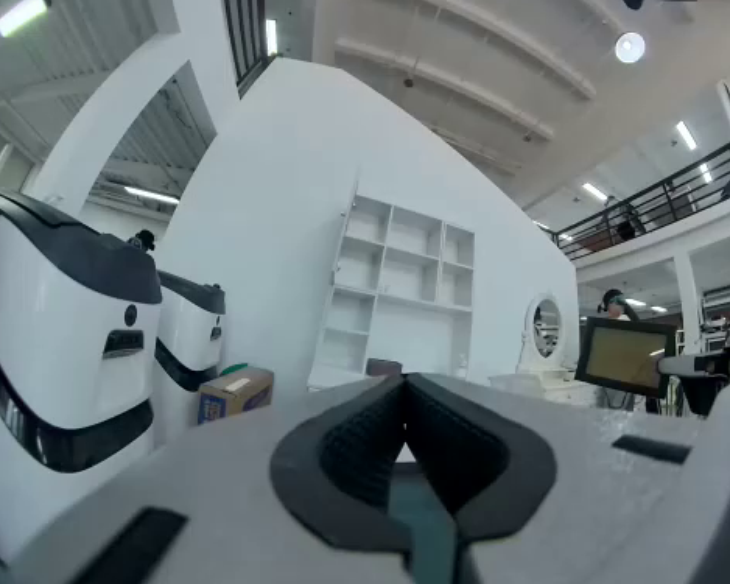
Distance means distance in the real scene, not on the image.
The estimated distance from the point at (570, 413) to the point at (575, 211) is 4.5 metres.
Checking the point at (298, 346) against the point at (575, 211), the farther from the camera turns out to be the point at (575, 211).
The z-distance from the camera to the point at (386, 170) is 1.9 metres.
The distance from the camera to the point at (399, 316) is 1.7 metres.
